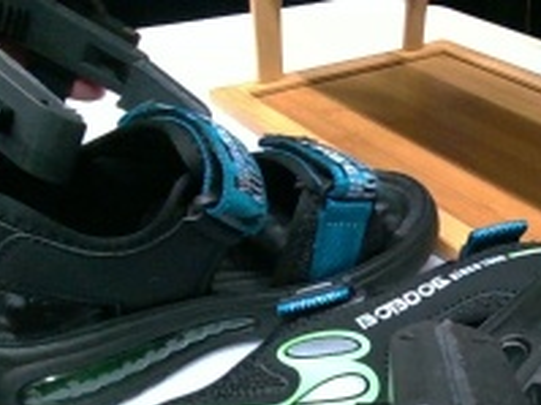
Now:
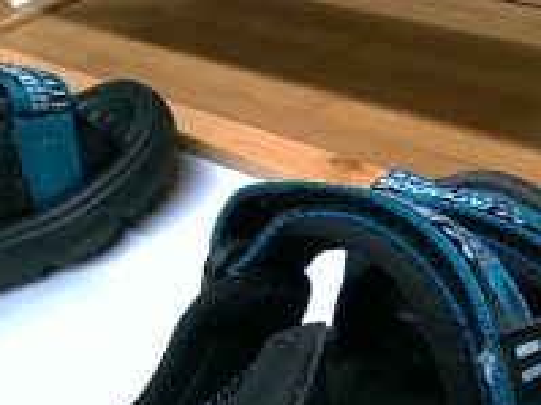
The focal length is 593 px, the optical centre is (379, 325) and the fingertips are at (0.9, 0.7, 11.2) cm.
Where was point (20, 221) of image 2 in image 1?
[295, 286]
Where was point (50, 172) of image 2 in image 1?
[335, 249]
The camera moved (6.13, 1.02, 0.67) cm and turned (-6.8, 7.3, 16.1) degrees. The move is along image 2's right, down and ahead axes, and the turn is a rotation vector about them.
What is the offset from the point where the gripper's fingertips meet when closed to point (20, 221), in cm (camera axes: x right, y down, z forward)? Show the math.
Same point in image 1: (295, 286)
Lens distortion: small
Without the rotation = (295, 286) rotated by (6.8, -7.3, -16.1) degrees = (197, 250)
Shift in x = 197 - 20 = 177 px
Pixels from centre = 197 - 379 = -182 px
Depth = (focal length * move right - pixels from centre * move ahead) / shift = (593 * 6.13 - (-182) * 0.67) / 177 = (3635.09 - (-121.94)) / 177 = 3757.03 / 177 = 21.2 cm
Right of the camera ~ -13.0 cm
Down from the camera ~ -3.8 cm
Offset = (right, down, depth) - fingertips = (-13.0, -3.8, 21.2) - (0.9, 0.7, 11.2) = (-13.9, -4.5, 10.0) cm
Is that point where the fingertips would close? no
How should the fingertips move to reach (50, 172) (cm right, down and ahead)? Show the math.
Same point in image 1: (335, 249)
Lens distortion: small
Without the rotation = (335, 249) rotated by (6.8, -7.3, -16.1) degrees = (227, 201)
Shift in x = 227 - 50 = 177 px
Pixels from centre = 227 - 379 = -152 px
Depth = (focal length * move right - pixels from centre * move ahead) / shift = (593 * 6.13 - (-152) * 0.67) / 177 = (3635.09 - (-101.84)) / 177 = 3736.93 / 177 = 21.1 cm
Right of the camera = (x - centre x) * depth / focal length = (50 - 379) * 21.1 / 593 = -11.7 cm
Down from the camera = (y - centre y) * depth / focal length = (172 - 325) * 21.1 / 593 = -5.4 cm
Offset = (right, down, depth) - fingertips = (-11.7, -5.4, 21.1) - (0.9, 0.7, 11.2) = (-12.6, -6.1, 9.9) cm
Is that point where the fingertips would close? no
